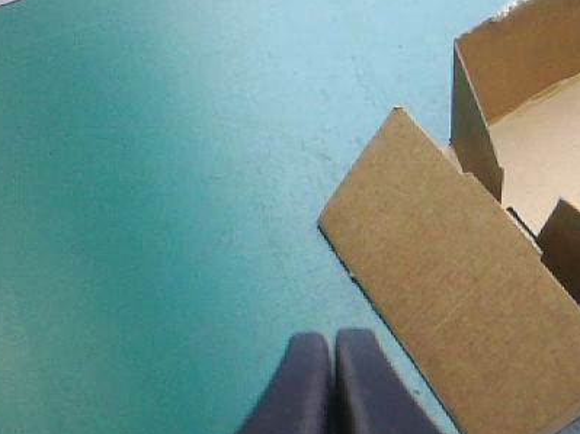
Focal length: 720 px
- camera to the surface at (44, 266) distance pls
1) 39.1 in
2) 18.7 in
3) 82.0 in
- 2
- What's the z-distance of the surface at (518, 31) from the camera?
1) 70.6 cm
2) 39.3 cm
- 2
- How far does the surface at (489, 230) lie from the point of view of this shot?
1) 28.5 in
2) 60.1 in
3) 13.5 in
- 3
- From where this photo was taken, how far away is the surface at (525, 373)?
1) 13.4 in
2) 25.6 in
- 1
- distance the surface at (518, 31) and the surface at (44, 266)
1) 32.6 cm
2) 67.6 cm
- 1
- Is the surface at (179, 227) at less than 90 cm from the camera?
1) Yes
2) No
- 1
